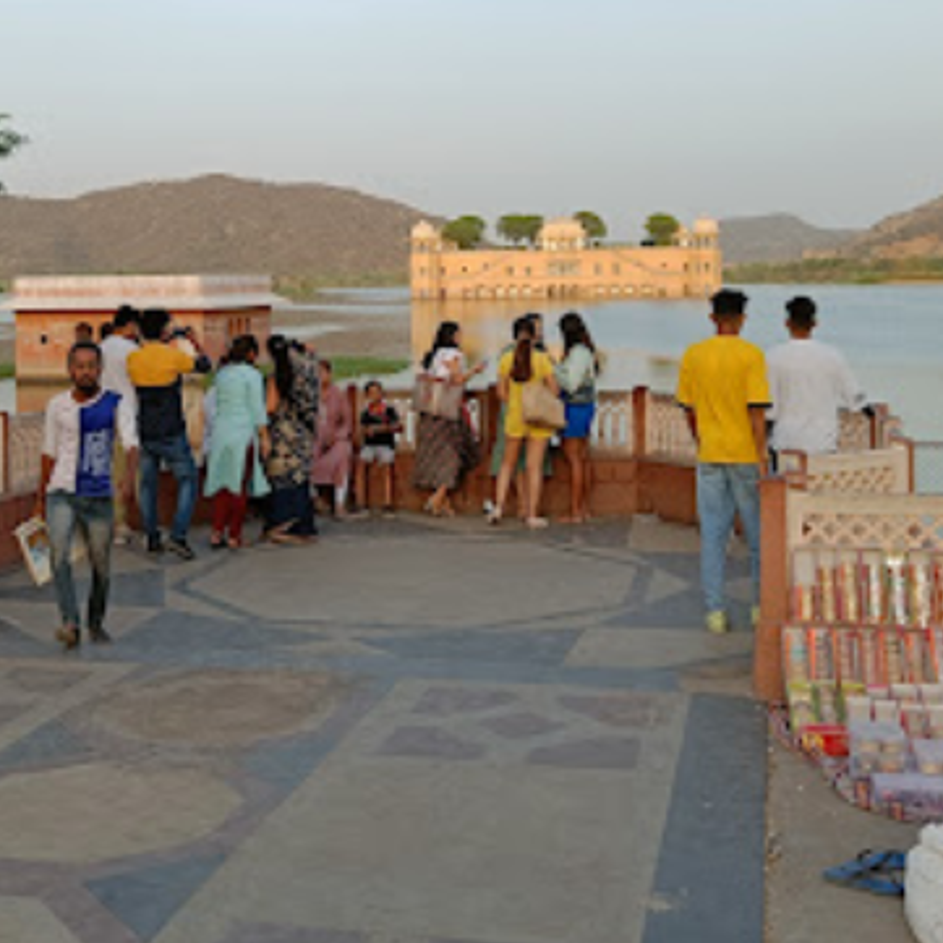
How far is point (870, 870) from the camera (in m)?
4.676
